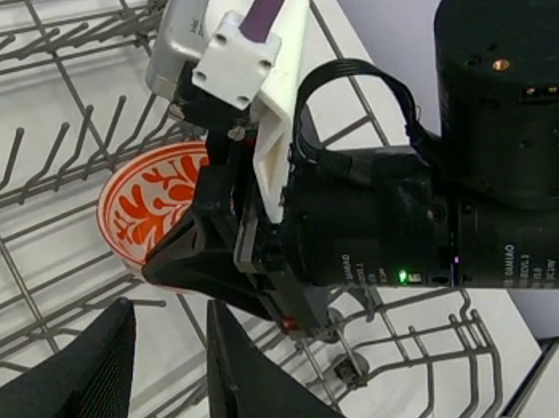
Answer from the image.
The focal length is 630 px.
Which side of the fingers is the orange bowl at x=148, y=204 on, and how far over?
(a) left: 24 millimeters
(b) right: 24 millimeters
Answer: (a)
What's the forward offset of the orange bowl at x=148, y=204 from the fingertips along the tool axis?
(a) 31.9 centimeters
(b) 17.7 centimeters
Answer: (b)
